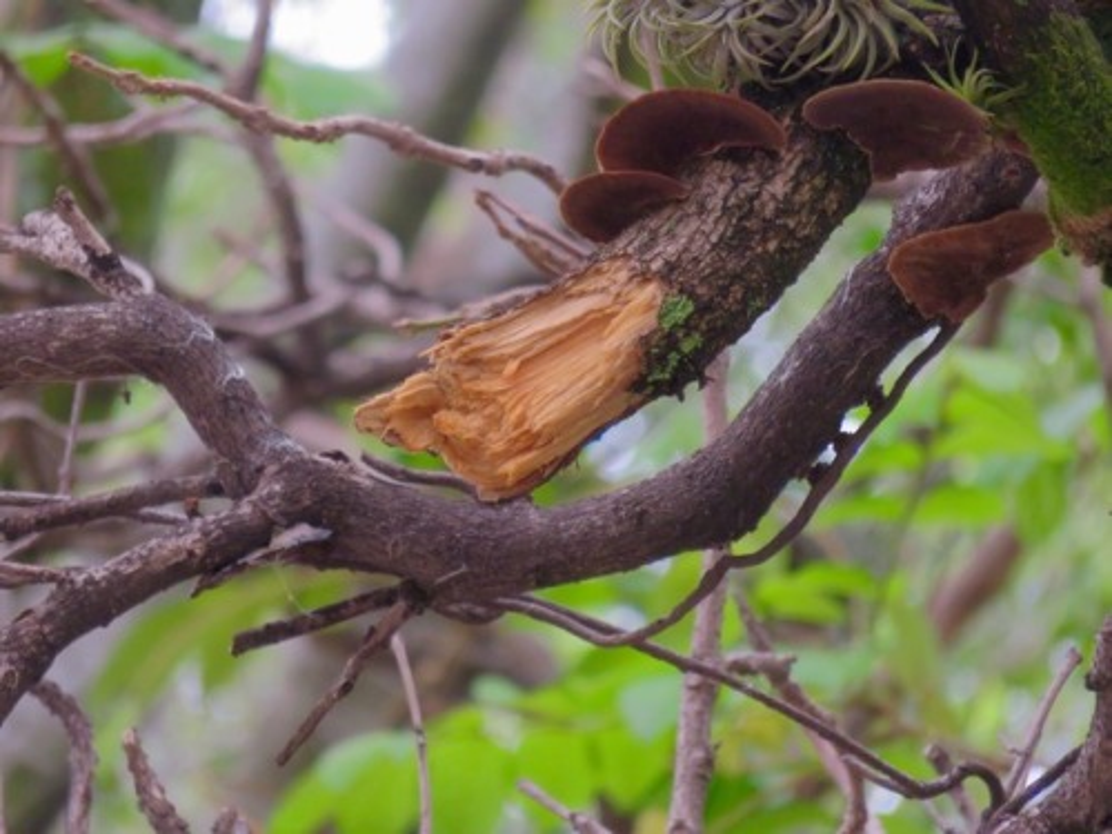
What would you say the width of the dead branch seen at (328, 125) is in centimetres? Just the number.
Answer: 1.0
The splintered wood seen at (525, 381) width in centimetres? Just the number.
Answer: 5.1
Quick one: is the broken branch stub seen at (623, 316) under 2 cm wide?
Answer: Nope
